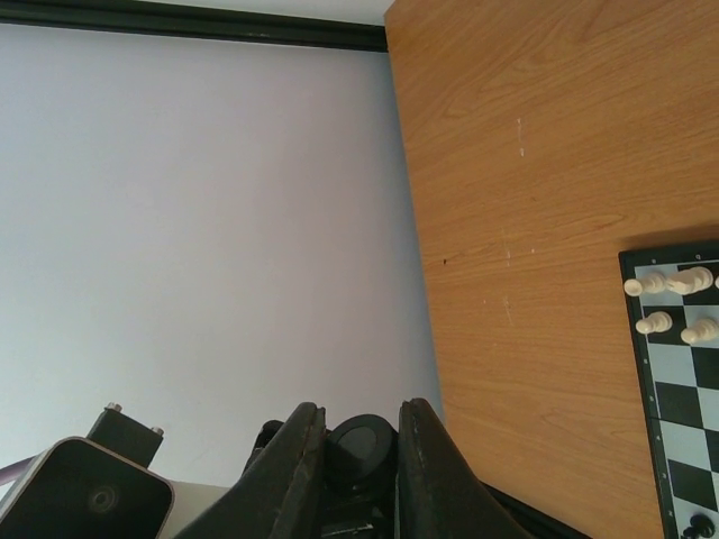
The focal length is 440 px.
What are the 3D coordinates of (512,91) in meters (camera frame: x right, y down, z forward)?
(0.163, -0.190, 0.468)

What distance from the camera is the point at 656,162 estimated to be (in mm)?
351

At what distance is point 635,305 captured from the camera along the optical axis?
1.203ft

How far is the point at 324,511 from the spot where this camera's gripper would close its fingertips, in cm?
2.1

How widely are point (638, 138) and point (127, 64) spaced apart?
1.936ft

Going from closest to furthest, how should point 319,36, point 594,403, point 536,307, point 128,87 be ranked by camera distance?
point 594,403 → point 536,307 → point 128,87 → point 319,36

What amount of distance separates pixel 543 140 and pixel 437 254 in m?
0.227

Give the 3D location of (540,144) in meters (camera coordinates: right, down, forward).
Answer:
(0.185, -0.127, 0.447)

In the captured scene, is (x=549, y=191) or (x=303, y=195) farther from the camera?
(x=303, y=195)

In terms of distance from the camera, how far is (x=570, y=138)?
417 millimetres

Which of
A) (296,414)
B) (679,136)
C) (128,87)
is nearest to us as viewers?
(296,414)

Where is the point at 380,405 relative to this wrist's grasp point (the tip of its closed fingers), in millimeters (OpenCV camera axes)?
(30, 180, 592)

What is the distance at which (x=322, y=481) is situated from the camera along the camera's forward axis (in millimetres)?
74

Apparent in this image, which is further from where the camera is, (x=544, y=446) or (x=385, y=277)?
(x=385, y=277)

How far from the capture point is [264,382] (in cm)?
61.6

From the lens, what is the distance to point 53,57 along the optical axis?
20.87 inches

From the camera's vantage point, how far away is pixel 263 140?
2.080ft

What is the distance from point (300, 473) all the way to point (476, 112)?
528 mm

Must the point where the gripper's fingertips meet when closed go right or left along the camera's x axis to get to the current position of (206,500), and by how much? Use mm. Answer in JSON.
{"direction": "left", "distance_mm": 56}

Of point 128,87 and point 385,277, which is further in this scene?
point 385,277

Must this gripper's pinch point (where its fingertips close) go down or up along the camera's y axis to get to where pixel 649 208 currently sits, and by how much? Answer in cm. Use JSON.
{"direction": "up", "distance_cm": 8.4}

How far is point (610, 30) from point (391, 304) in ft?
1.491

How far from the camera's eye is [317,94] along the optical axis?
0.672m

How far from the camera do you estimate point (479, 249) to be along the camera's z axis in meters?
0.551

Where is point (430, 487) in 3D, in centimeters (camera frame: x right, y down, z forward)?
(0.9, 2.8, 5.7)

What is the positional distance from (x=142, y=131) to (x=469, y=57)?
1.382 feet

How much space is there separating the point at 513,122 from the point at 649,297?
22.8cm
